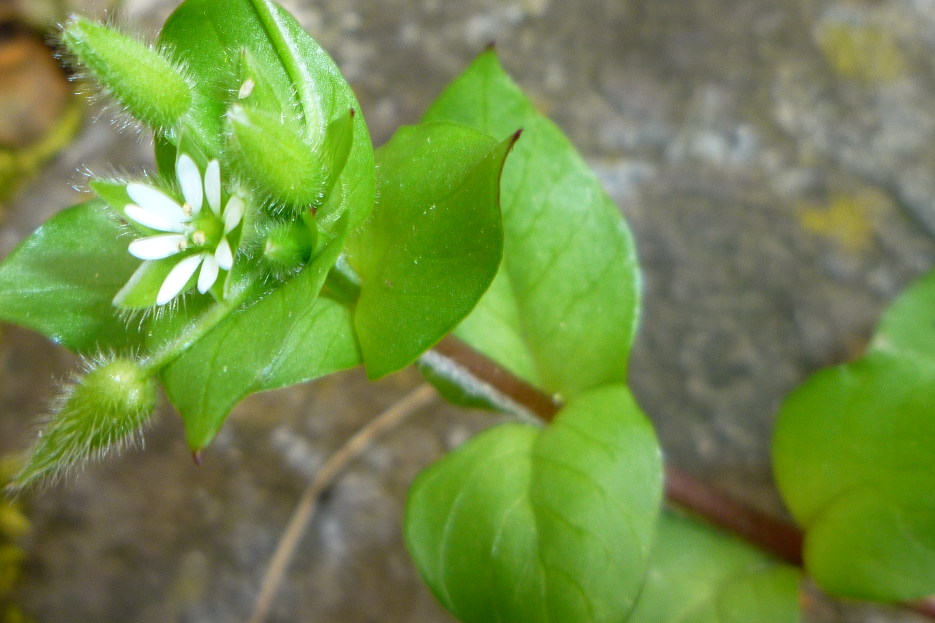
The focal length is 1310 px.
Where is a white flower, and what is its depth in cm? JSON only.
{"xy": [186, 228], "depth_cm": 6.6}
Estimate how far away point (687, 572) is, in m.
0.08
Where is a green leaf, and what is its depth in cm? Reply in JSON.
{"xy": [547, 248], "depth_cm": 7.7}
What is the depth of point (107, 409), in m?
0.06
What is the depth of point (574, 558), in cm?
6.6
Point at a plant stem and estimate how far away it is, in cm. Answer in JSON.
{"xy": [792, 539], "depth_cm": 7.8}
